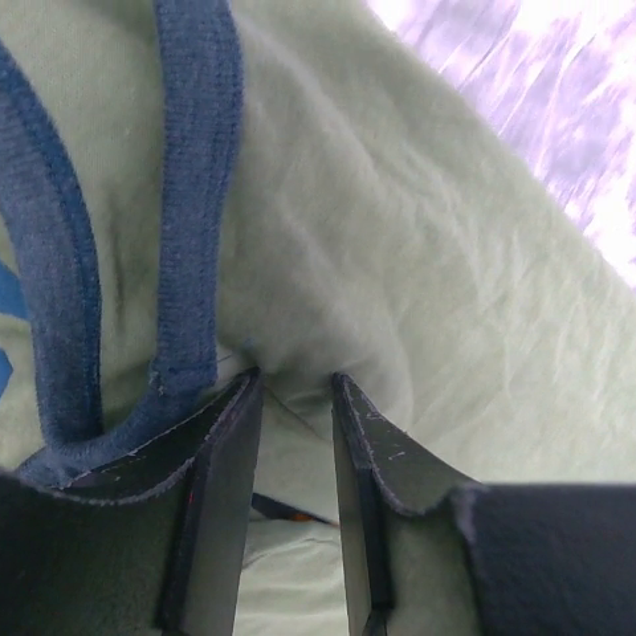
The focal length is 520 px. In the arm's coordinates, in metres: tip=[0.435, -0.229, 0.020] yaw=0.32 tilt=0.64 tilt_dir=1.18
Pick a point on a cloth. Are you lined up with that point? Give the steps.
Cloth: at (398, 255)
Spot straight below the gripper: (287, 375)
Offset right in the picture: about 0.039 m
Offset up in the picture: about 0.031 m
Picture right, in the arm's axes = (cos(yaw), sin(yaw)) = (cos(0.32), sin(0.32)) = (0.949, 0.315)
Picture up, in the arm's axes = (-sin(yaw), cos(yaw)) = (-0.315, 0.949)
Move = offset right * picture right + offset up * picture up = 0.039 * (0.949, 0.315) + 0.031 * (-0.315, 0.949) = (0.027, 0.042) m
Goal = tip + move = (0.435, -0.229) + (0.027, 0.042) = (0.462, -0.187) m
Distance to move = sqrt(0.027^2 + 0.042^2) = 0.050 m
Lined up (within 0.02 m)? 0.050 >= 0.02, so no
